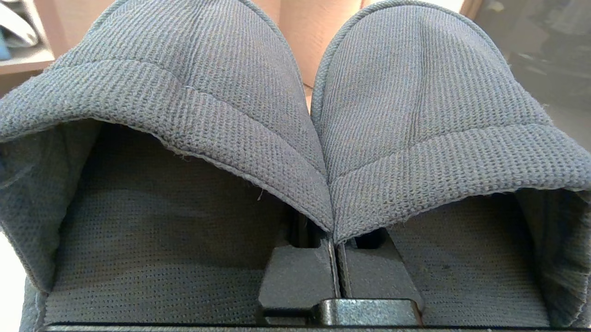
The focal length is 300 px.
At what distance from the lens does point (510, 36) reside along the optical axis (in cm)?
110.4

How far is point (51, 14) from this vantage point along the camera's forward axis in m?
0.645

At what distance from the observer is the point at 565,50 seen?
3.346 feet

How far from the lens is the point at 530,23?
1.053 m

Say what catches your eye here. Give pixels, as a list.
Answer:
- slippers (295, 106)

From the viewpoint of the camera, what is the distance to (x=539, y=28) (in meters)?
1.041

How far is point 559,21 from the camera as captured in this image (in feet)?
3.283

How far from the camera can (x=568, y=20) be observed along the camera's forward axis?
0.987m
